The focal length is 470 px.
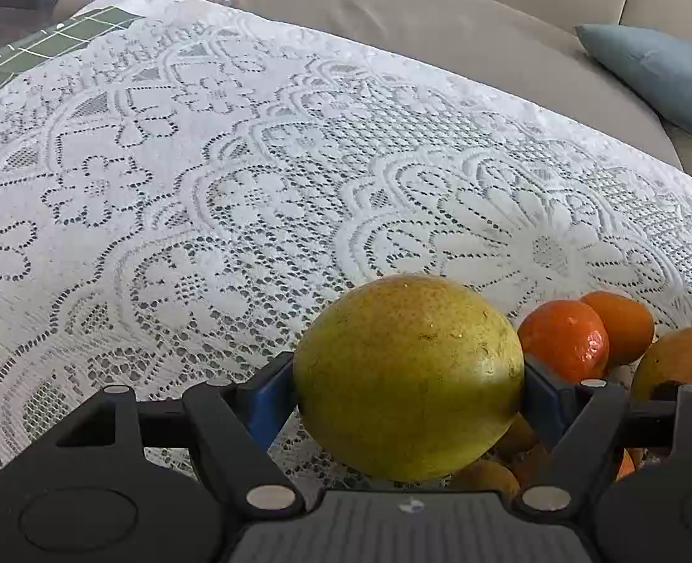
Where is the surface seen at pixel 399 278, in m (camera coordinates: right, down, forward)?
(0.015, -0.001, 0.129)

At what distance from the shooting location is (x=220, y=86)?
1.139ft

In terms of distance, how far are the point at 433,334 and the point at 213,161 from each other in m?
0.21

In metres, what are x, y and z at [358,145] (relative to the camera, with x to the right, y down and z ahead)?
(0.007, -0.095, 0.320)

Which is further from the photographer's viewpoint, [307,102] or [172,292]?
[307,102]

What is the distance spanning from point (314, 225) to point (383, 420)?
0.16 m

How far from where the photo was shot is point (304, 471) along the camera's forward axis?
16.0cm

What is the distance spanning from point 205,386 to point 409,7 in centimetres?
69.3

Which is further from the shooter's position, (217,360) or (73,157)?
(73,157)

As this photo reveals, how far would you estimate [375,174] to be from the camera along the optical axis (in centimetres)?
29.5

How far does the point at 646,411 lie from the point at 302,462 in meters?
0.12

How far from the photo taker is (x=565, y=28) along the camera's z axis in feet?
3.11

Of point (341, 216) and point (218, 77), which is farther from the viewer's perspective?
point (218, 77)

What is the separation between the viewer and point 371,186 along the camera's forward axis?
11.23 inches

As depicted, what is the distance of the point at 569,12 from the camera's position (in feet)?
3.06

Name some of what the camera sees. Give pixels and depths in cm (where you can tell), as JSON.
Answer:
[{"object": "yellow-green pear", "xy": [407, 376], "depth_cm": 10.9}, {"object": "lace cloth", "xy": [218, 181]}]

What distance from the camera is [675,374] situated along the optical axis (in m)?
0.15

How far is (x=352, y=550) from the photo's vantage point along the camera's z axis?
2.09 inches
